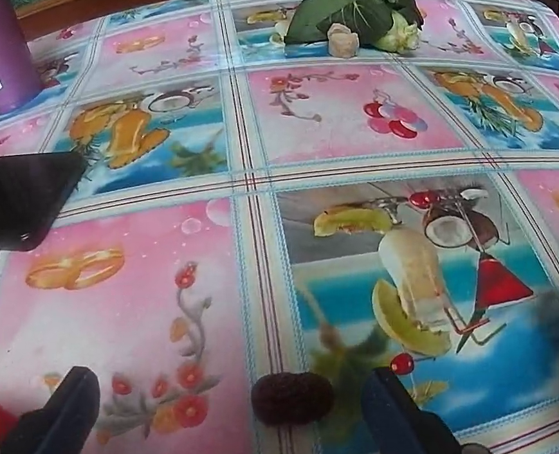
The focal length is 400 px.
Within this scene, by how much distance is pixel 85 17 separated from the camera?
36.88 inches

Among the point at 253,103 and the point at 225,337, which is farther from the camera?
the point at 253,103

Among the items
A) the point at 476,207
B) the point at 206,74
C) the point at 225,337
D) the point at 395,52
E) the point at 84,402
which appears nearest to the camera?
the point at 84,402

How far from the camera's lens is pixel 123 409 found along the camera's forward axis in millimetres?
122

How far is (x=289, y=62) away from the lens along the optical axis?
1.014 feet

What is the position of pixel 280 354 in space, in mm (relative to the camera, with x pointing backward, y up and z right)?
(-138, -46, 1)

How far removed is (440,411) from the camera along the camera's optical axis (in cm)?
12.0

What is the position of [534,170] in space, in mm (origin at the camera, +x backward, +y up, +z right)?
(-209, 38, 160)

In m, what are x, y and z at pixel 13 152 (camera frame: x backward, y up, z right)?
(-0.249, 0.063, -0.200)

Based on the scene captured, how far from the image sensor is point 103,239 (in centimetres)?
17.9

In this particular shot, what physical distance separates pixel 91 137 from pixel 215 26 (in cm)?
20.4

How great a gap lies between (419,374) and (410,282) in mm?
40

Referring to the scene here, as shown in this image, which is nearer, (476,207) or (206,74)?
(476,207)

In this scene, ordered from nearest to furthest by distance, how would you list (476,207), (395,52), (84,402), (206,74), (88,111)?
(84,402) < (476,207) < (88,111) < (206,74) < (395,52)

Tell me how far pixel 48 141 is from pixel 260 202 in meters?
0.178

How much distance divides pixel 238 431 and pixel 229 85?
24.2 cm

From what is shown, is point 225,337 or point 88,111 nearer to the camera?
point 225,337

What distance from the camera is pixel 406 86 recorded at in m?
0.279

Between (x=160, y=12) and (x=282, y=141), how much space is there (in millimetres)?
291

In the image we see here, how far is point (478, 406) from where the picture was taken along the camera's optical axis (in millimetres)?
120

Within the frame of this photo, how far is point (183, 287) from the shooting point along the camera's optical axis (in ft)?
0.522

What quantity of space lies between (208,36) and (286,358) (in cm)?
34.0

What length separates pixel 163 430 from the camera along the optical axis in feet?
0.387
